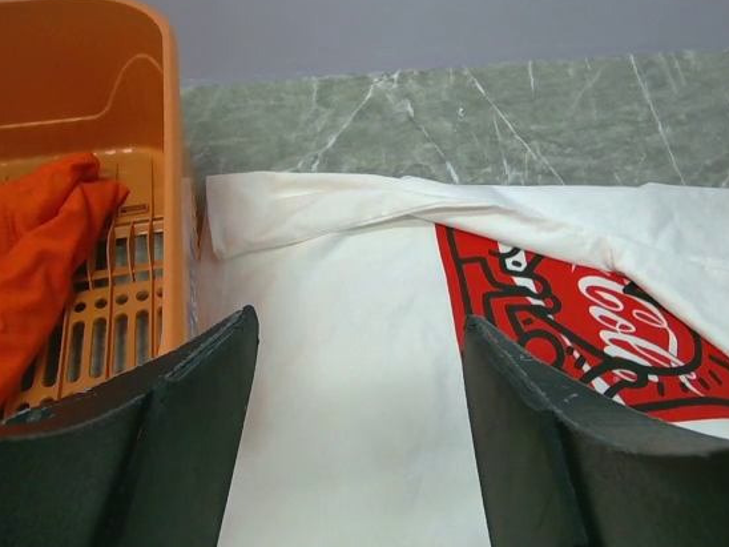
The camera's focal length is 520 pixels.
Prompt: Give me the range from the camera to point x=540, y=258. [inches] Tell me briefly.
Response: 18.9 in from the camera.

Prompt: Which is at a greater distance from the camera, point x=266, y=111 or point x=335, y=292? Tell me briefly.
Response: Point x=266, y=111 is further.

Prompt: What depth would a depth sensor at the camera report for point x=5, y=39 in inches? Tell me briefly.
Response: It's 15.9 in away.

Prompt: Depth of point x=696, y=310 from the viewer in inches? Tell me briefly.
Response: It's about 17.5 in away.

